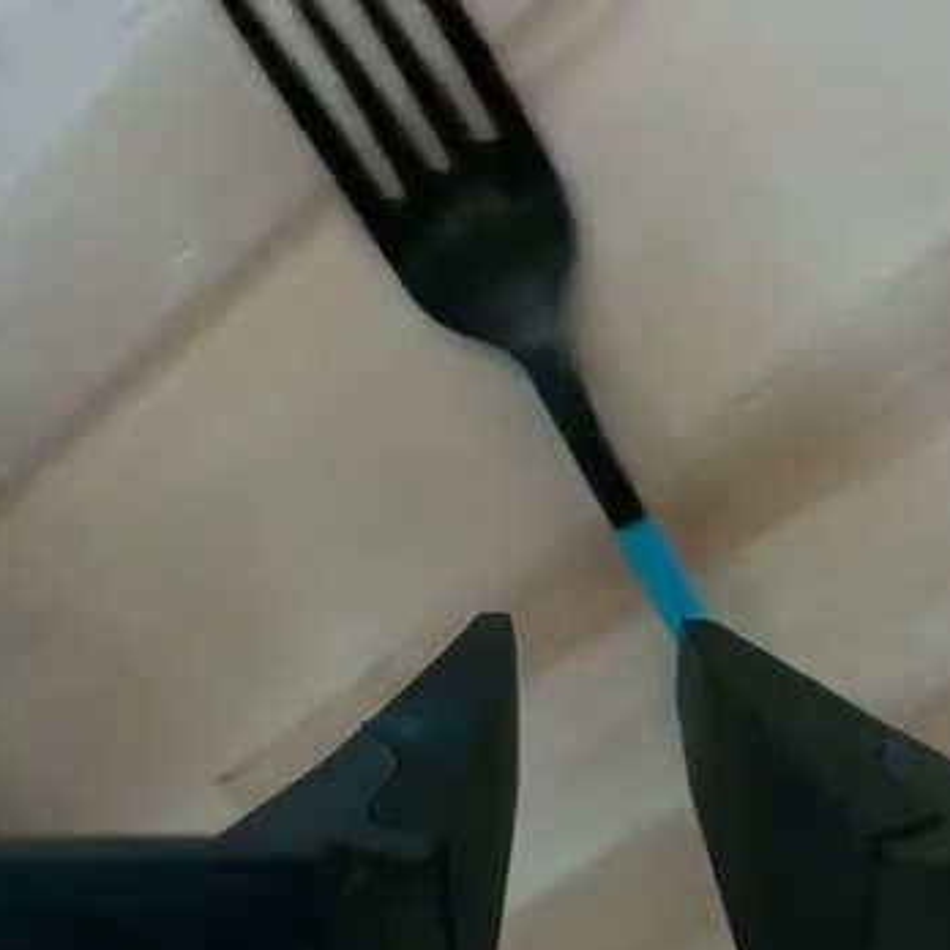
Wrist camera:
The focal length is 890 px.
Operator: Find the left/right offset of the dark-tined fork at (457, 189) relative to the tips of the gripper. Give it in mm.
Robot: 18mm to the left
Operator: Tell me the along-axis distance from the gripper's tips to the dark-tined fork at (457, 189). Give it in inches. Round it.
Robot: 1in
